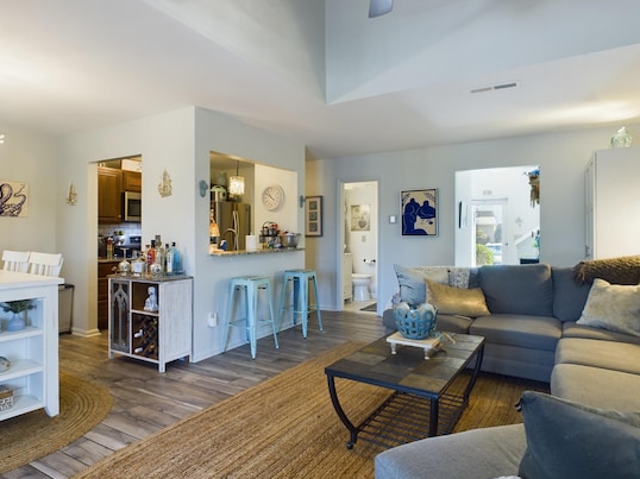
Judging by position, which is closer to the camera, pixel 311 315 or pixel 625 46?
pixel 625 46

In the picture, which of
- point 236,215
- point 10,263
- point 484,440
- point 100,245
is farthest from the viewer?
point 236,215

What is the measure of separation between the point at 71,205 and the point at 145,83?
2.34m

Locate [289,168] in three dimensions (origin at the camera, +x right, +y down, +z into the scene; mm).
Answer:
(-391, -905, 5030)

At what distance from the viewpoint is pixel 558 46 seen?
278 cm

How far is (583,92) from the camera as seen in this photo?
341 centimetres

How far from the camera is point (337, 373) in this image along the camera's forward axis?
2033mm

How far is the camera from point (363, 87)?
3.52 meters

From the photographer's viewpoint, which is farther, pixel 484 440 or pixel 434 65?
pixel 434 65

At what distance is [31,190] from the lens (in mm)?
4525

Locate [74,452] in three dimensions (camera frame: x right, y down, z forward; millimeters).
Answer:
(-1308, 1132, 2052)

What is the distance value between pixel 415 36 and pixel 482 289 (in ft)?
7.52

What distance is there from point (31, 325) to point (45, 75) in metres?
1.80

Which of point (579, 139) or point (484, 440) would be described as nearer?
point (484, 440)

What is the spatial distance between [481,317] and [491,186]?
478 cm

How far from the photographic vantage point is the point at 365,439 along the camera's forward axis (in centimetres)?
221

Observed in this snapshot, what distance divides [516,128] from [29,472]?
5.16 meters

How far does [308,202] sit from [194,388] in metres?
3.89

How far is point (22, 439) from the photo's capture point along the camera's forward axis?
217 centimetres

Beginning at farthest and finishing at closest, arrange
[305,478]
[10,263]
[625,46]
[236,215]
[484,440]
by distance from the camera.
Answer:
[236,215] → [10,263] → [625,46] → [305,478] → [484,440]

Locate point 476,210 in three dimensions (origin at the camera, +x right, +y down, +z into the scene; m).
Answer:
(2.99, -0.55, 7.74)

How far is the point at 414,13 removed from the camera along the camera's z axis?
3.27 m

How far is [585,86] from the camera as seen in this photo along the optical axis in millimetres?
3274
